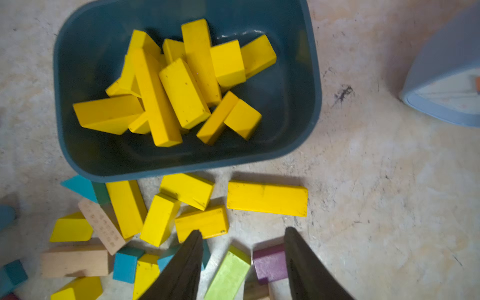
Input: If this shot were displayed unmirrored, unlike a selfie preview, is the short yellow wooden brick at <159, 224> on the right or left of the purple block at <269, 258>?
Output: left
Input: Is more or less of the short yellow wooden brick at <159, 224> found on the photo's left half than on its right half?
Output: more
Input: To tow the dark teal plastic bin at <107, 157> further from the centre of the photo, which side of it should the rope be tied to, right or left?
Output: left
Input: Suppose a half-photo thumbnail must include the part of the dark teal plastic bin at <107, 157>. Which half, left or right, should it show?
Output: left
